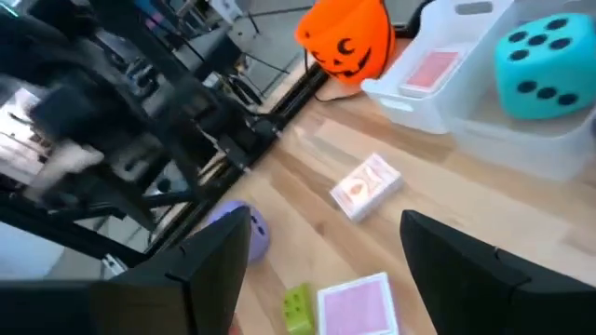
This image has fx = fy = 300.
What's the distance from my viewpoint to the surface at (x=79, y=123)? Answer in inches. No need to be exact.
10 inches, roughly.
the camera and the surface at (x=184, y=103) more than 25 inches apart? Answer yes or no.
No.
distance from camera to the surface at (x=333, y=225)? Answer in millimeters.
It's roughly 447 millimeters from the lens.
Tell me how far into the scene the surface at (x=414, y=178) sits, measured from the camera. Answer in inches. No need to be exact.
16 inches, roughly.
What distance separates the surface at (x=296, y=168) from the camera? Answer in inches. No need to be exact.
23 inches.
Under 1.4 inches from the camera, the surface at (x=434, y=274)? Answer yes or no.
No.
